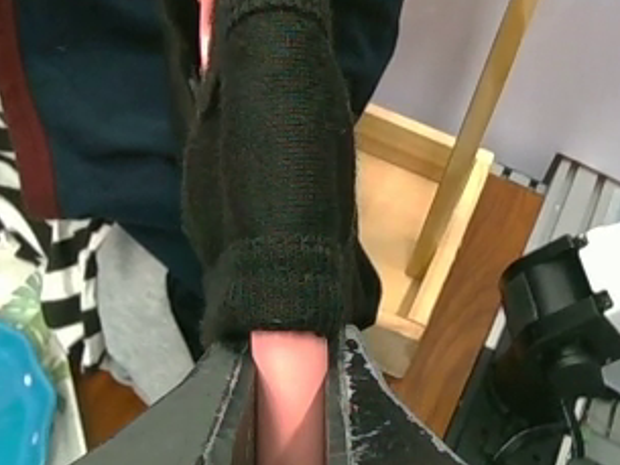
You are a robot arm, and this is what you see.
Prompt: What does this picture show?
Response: It shows a close view of a dark knitted item on a pink bar, with other fabrics, a light wooden frame and a black device around it.

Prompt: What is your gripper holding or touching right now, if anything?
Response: A dark knitted piece of fabric, possibly a sock, hangs over a pink bar right at my gripper.

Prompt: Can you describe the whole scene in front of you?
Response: A dark knitted item hangs over a pink bar in the middle of the view, with dark blue fabric behind it. To the right are a light wooden frame with an upright post, a brown wooden surface and a black device with a cable. On the left are black-and-white striped fabric, some grey cloth and part of a bright blue object.

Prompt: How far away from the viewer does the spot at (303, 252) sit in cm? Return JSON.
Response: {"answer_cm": 11.7}

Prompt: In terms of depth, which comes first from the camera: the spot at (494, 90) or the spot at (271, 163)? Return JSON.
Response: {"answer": "spot at (271, 163)"}

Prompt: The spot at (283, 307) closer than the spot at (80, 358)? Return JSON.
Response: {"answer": true}

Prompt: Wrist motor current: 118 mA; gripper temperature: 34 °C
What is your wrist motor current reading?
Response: 118 mA

